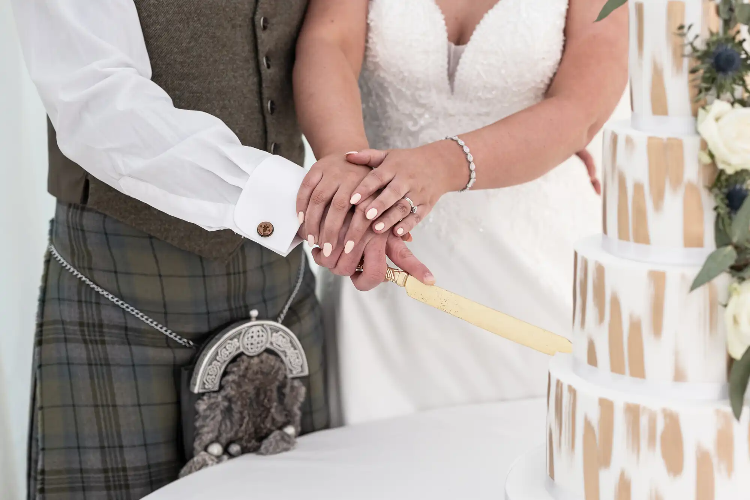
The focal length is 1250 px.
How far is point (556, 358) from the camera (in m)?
1.276
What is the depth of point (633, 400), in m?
1.169
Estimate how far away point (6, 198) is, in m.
2.045
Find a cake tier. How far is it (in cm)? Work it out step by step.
Position in the image: (646, 319)
Opposite edges: (574, 283), (726, 358)
Size in pixels = sqrt((726 - 574)^2 + (358 - 283)^2) = 169 px
Actual size ≈ 15.8 cm
Depth = focal length * actual size / size in pixels = 1250 * 15.8 / 169 = 116.9 cm
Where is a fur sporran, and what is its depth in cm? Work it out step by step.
Position in the image: (241, 393)
Opposite edges: (181, 476), (283, 327)
Size in pixels = sqrt((283 - 181)^2 + (476 - 327)^2) = 181 px
Actual size ≈ 23.0 cm
Depth = focal length * actual size / size in pixels = 1250 * 23.0 / 181 = 158.8 cm
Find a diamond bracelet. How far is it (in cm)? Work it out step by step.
Position in the image: (470, 161)
Opposite edges: (456, 135), (473, 185)
Size in pixels = sqrt((473 - 456)^2 + (185 - 135)^2) = 53 px
Actual size ≈ 6.3 cm
Depth = focal length * actual size / size in pixels = 1250 * 6.3 / 53 = 148.6 cm
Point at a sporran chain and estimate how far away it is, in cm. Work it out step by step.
Position in the image: (150, 320)
Opposite edges: (49, 252), (288, 308)
Size in pixels = sqrt((288 - 49)^2 + (308 - 252)^2) = 245 px
Actual size ≈ 30.8 cm
Depth = focal length * actual size / size in pixels = 1250 * 30.8 / 245 = 157.1 cm
